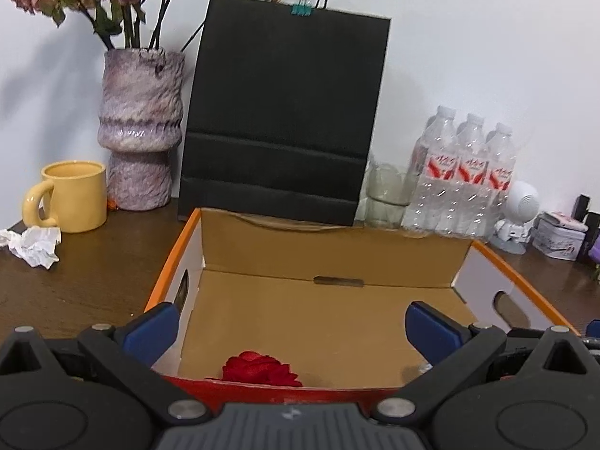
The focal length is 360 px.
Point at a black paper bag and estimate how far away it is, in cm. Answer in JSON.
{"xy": [280, 112], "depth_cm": 46.3}
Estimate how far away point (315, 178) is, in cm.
49.0
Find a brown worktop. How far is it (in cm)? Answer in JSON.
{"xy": [32, 308], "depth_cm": 25.8}
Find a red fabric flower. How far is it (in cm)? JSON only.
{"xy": [261, 369], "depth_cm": 19.5}
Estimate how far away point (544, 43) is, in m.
0.516
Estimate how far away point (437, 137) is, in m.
0.551
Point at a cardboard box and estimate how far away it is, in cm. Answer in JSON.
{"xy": [333, 246], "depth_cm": 38.4}
